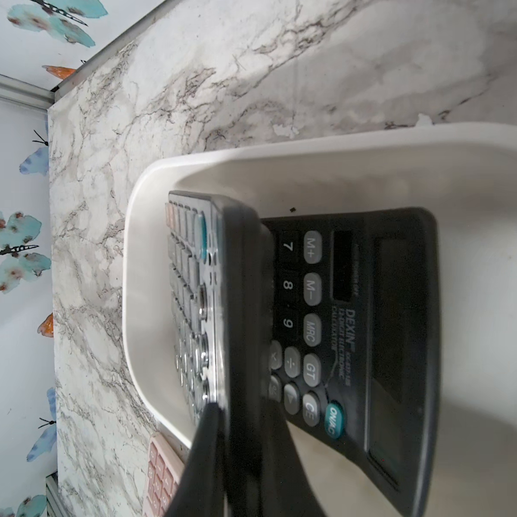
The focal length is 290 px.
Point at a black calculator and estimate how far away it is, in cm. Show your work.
Pixel: (353, 347)
Endpoints: (349, 214), (357, 465)
Size in pixels = sqrt((357 - 349)^2 + (465 - 214)^2) = 251 px
Actual size: about 11.2 cm
Distance = focal length * actual size / size in pixels = 290 * 11.2 / 251 = 12.9 cm
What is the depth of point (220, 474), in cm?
7.0
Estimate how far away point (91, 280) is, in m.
0.412
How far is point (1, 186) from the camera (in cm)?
51.3
